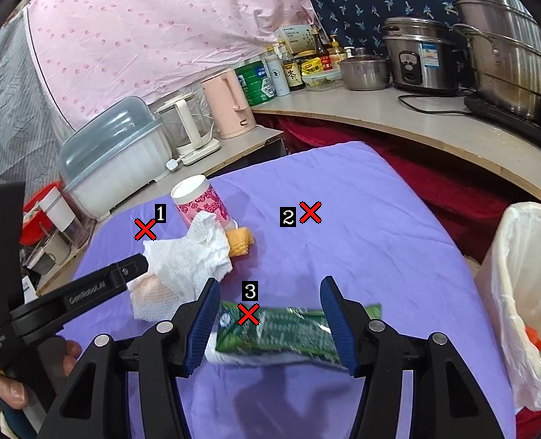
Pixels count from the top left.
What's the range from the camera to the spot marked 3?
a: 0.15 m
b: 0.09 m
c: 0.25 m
a

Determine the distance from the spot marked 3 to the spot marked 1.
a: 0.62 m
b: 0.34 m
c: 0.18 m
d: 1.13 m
b

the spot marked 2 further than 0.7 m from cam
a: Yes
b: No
b

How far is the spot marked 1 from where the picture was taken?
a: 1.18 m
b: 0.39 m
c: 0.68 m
b

